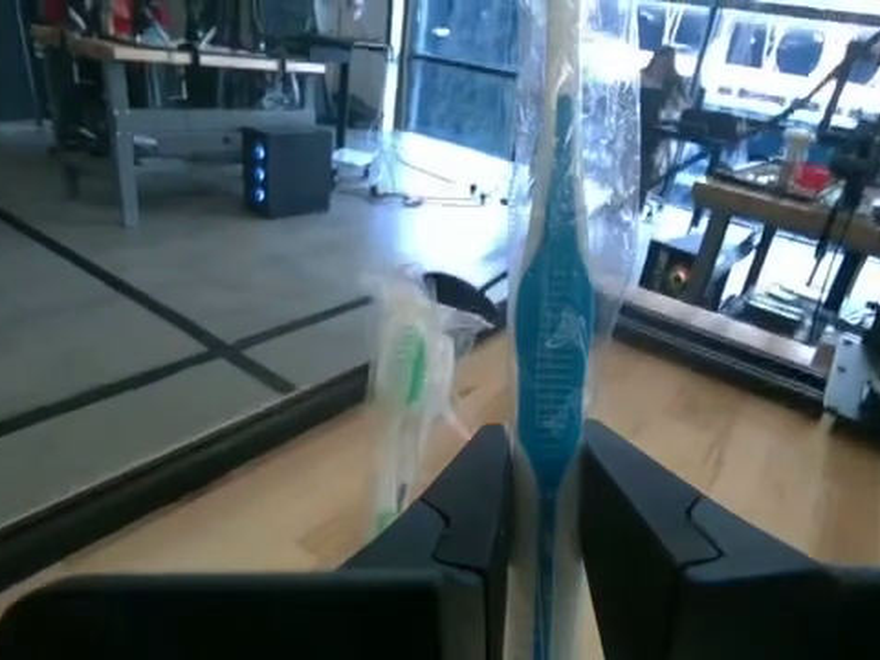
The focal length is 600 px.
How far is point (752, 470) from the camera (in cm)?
46.0
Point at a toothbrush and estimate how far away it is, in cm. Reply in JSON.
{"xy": [556, 294], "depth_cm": 8.6}
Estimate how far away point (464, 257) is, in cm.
338.6
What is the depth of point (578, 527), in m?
0.091
